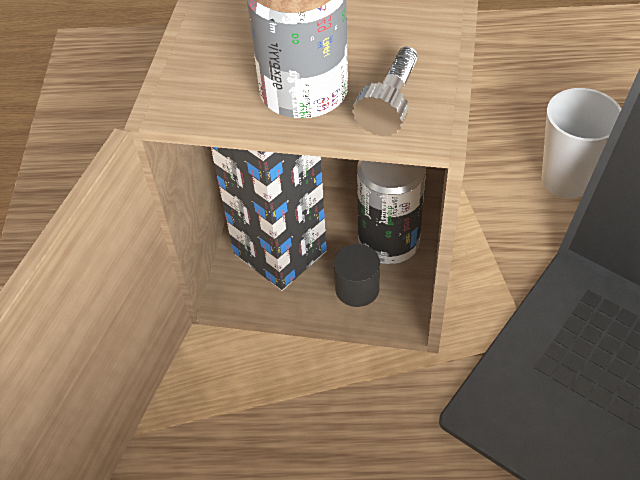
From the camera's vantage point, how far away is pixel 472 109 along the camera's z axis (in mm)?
1034

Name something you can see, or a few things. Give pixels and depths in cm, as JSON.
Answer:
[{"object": "bolt", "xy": [386, 98], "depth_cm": 59.2}, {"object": "can", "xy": [390, 208], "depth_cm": 80.3}]

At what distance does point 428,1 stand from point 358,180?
0.18 metres

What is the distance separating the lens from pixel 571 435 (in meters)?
0.76

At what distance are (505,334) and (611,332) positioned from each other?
0.339ft

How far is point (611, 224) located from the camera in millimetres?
838

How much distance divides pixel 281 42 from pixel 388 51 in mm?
134

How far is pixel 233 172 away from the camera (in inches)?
30.13

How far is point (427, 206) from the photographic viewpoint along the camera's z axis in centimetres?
92.6

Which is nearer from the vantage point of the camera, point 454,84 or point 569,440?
point 454,84

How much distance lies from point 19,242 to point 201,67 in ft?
1.27

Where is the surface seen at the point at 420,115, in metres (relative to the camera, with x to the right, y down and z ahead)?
(0.076, -0.094, 0.631)

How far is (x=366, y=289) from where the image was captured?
82.8 cm

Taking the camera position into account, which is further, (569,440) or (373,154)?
(569,440)

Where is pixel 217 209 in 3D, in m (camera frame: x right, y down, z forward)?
(-0.109, -0.032, 0.888)

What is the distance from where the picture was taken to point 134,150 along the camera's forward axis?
0.65 metres

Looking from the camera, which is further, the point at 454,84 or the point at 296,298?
the point at 296,298

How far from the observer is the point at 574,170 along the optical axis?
35.30 inches
